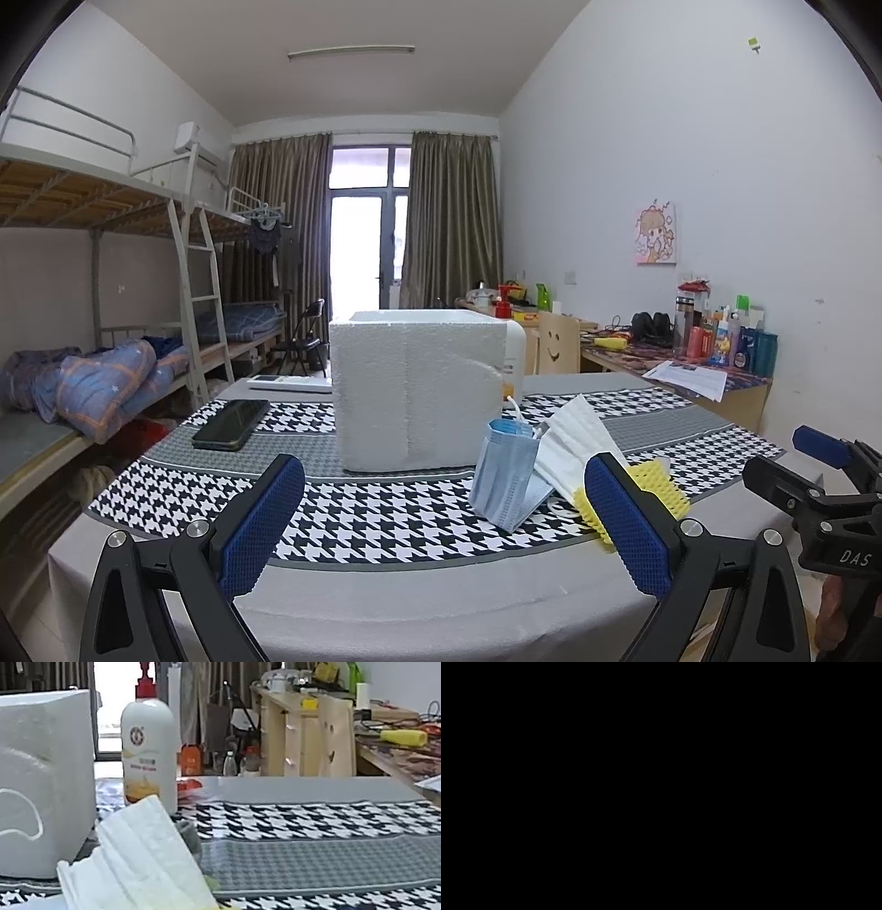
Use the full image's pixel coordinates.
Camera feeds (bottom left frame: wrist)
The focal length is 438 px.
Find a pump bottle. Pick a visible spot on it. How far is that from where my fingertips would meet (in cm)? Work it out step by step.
Where the fingertips would meet: at (160, 902), depth ≈ 12.9 cm
Pump bottle: at (149, 752), depth ≈ 51.6 cm
Ahead = object depth - fingertip depth = 51.6 - 12.9 = 38.7 cm
Right of the fingertips ≈ -0.9 cm
Down from the fingertips ≈ -7.1 cm
Straight-line distance = √(ahead² + right² + down²) = √(38.7² + (-0.9)² + (-7.1)²) = 39.4 cm
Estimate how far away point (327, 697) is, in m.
1.154
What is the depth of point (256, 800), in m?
0.593
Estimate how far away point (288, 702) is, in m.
2.067
